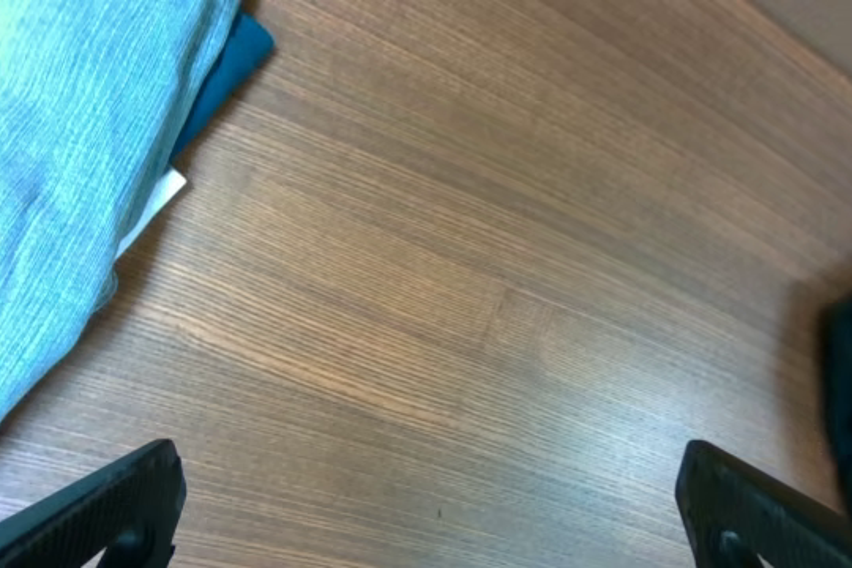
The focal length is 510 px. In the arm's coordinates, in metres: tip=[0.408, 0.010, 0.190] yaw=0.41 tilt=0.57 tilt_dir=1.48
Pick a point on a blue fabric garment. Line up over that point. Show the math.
Blue fabric garment: at (67, 78)
Where the gripper would land: (326, 358)
Error right in the image ≈ -0.120 m
Error up in the image ≈ 0.130 m
Image right, in the arm's axes = (cos(yaw), sin(yaw)) = (cos(0.41), sin(0.41)) = (0.917, 0.399)
Image up, in the arm's axes = (-sin(yaw), cos(yaw)) = (-0.399, 0.917)
Move = error right × image right + error up × image up = -0.120 × (0.917, 0.399) + 0.130 × (-0.399, 0.917) = (-0.162, 0.071) m
New position = tip + move = (0.408, 0.010) + (-0.162, 0.071) = (0.246, 0.081) m
Length of the move = √((-0.162)² + 0.071²) = 0.177 m
Lined up to begin with (within 0.02 m)? 0.177 ≥ 0.02, so no
